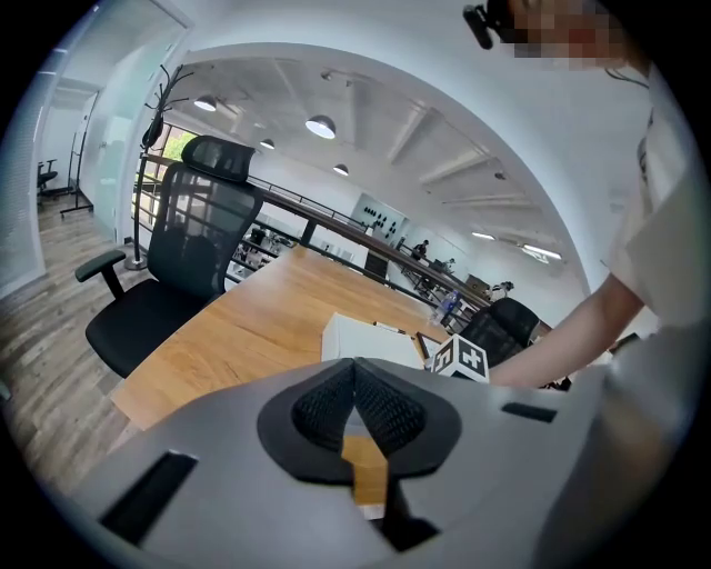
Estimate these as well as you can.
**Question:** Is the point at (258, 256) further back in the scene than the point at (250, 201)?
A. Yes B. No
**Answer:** A

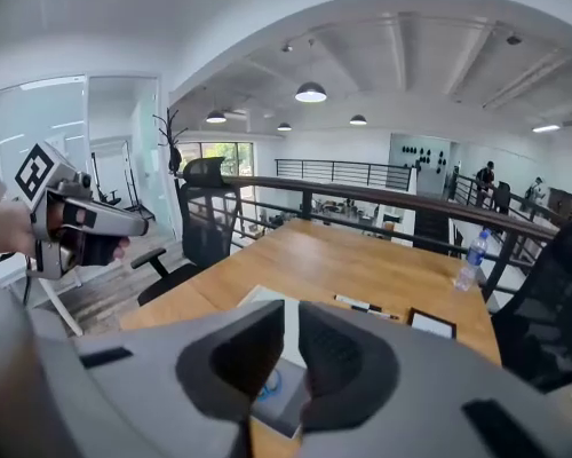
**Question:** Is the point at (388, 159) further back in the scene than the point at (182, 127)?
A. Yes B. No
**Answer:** A

